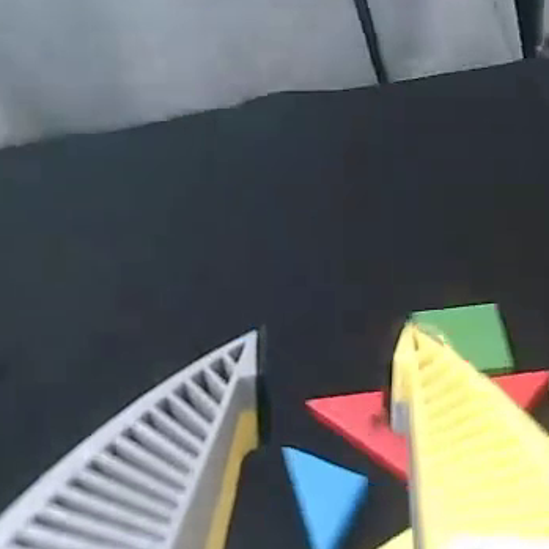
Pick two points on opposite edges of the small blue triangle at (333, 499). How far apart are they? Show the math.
Actual span ~ 2.4 cm
Opposite edges: (299, 510), (365, 489)
Span in the image = sqrt((365 - 299)**2 + (510 - 489)**2) = 69 px
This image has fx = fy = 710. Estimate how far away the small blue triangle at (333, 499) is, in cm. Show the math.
Depth = focal length * actual span / span in the image = 710 * 2.4 / 69 = 24.7 cm
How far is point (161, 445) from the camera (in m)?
0.094
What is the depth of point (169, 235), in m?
0.393
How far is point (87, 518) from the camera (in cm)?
8.1
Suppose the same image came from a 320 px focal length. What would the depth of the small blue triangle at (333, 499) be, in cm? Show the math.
Depth = focal length * actual span / span in the image = 320 * 2.4 / 69 = 11.1 cm
